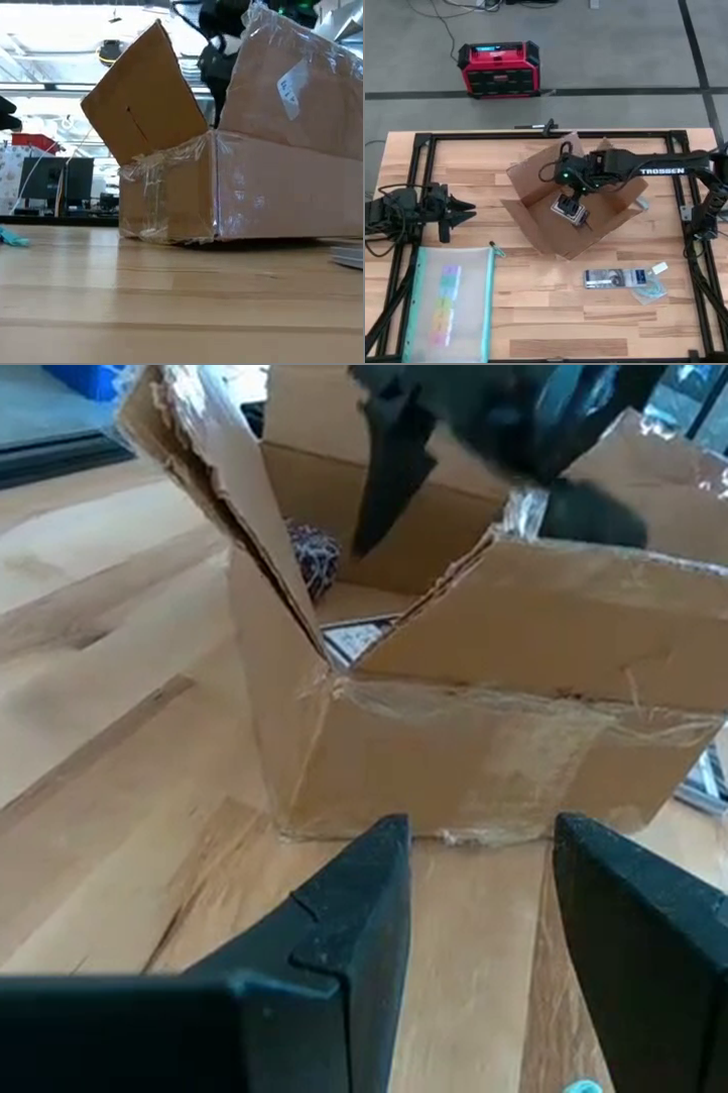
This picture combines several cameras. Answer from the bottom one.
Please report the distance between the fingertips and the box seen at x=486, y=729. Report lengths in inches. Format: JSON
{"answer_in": 6.3}
